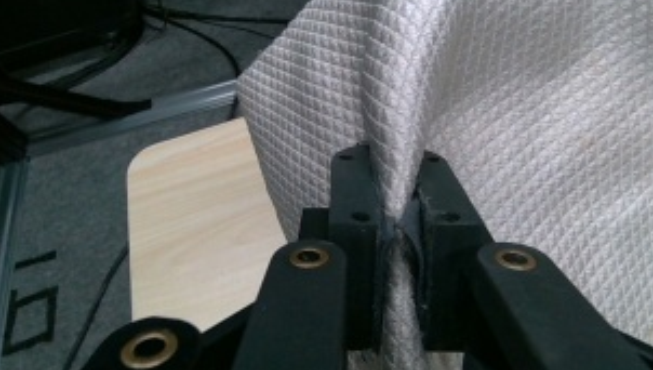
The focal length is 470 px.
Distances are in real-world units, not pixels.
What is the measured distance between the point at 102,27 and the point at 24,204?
21.27 inches

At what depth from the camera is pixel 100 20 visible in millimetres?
1338

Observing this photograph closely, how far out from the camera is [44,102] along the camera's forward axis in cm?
116.3

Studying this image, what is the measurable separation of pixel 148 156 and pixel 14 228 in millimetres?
974

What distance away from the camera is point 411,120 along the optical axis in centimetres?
9.5

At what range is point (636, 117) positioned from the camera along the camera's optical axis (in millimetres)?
152

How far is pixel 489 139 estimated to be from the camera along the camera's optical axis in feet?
0.449

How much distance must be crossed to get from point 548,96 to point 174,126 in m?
1.203

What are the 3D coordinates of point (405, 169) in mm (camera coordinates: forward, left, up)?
(93, -16, 3)

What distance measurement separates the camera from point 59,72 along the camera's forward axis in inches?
55.06

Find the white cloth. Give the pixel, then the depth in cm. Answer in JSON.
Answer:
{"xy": [556, 107], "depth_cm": 14.4}

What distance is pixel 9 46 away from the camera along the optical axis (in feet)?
4.301

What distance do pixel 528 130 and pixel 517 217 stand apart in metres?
0.027

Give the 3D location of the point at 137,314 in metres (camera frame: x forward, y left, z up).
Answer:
(0.340, 0.133, -0.091)

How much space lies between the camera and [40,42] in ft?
4.354

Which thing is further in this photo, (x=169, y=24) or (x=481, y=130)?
(x=169, y=24)

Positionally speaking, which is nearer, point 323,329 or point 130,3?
point 323,329

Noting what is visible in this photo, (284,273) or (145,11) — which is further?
(145,11)
